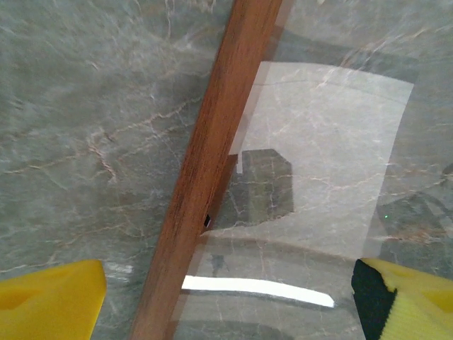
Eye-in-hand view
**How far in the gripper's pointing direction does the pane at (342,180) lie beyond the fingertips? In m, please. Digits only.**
0.045

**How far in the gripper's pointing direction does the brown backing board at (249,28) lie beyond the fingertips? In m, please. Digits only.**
0.045

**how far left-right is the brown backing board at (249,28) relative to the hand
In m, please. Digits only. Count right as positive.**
+0.008

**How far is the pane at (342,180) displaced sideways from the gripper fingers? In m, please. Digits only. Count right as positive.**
+0.053

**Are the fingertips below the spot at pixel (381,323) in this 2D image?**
no

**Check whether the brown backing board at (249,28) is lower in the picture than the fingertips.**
no

